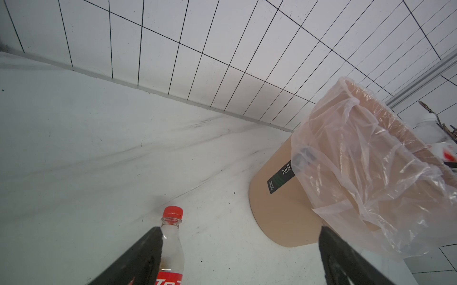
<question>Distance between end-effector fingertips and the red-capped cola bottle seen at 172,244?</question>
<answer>The distance separating the red-capped cola bottle seen at 172,244 from the fingertips is 177 millimetres.</answer>
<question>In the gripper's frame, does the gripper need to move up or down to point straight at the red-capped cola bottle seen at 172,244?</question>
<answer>In the gripper's own frame, pointing straight at the red-capped cola bottle seen at 172,244 requires the gripper to move down.</answer>
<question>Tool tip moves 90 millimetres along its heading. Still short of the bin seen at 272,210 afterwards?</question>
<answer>Yes</answer>
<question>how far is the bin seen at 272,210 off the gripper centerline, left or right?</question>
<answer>Measured left/right from the fingertips, the bin seen at 272,210 sits 76 millimetres right.</answer>
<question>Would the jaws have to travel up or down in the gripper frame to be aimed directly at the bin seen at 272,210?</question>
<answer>In the tool frame, pointing straight at the bin seen at 272,210 requires the gripper to move down.</answer>
